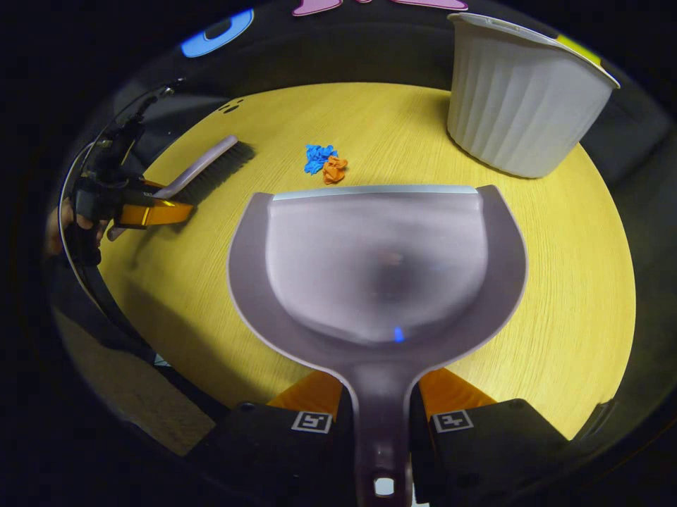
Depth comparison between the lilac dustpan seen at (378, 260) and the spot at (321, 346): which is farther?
The lilac dustpan seen at (378, 260).
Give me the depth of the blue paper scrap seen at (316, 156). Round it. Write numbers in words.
Twenty-seven centimetres.
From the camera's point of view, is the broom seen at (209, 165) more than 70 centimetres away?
No.
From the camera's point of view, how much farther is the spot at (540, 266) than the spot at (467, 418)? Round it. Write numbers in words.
Twelve centimetres.
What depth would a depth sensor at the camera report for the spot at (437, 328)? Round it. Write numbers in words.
Fourteen centimetres.
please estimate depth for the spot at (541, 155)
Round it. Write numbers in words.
Sixteen centimetres.
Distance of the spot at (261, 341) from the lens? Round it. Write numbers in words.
Twenty centimetres.
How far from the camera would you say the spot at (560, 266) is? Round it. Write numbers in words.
Sixteen centimetres.
